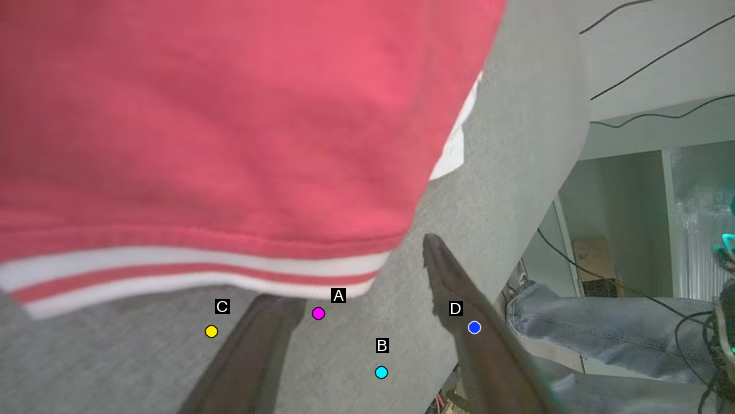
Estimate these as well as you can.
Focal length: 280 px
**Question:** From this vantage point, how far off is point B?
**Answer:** approximately 16.1 cm

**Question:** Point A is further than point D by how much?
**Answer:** approximately 6.1 cm

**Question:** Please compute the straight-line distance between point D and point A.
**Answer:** approximately 7.9 cm

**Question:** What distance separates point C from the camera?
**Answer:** approximately 10.0 cm

